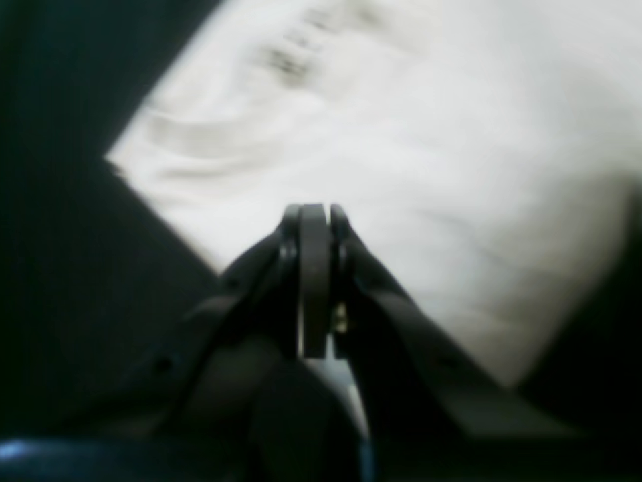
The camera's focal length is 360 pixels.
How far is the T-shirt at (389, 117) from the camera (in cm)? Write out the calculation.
True size ≈ 23.8 cm
Edge pixels: (190, 41), (633, 212)
Apparent size = sqrt((633 - 190)^2 + (212 - 41)^2) = 475 px
Distance = focal length * true size / apparent size = 360 * 23.8 / 475 = 18.0 cm
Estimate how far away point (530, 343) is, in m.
0.147
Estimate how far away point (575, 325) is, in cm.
14.3
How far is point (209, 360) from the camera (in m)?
0.065
